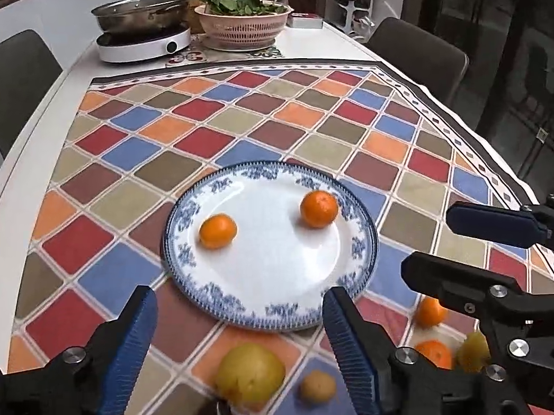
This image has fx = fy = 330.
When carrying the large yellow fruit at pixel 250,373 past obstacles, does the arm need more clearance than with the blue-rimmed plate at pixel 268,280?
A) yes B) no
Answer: B
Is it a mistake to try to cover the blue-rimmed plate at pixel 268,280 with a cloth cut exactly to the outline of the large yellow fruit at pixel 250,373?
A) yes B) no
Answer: A
